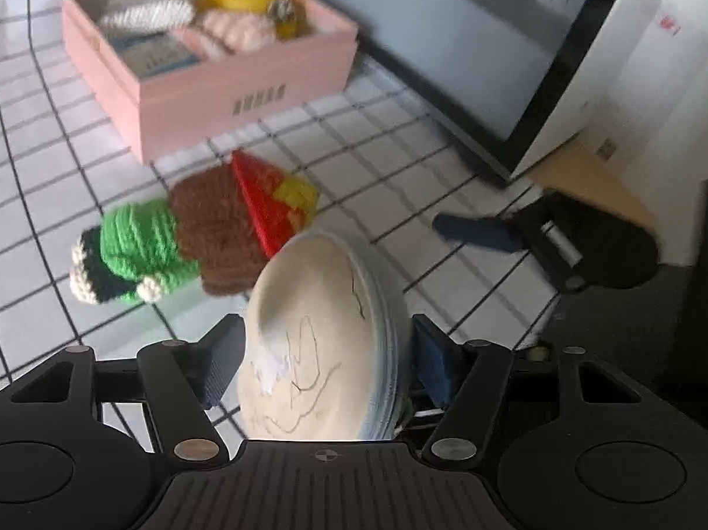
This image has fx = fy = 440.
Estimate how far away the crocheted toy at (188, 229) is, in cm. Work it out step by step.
Real size ≈ 5.8 cm
Edge pixels: (170, 191), (220, 295)
Size in the image = √((220 − 170)² + (295 − 191)²) = 115 px
Distance = focal length × real size / size in the image = 440 × 5.8 / 115 = 22.2 cm
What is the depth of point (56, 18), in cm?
33.8
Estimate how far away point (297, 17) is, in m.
0.376
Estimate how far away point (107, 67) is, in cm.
26.0
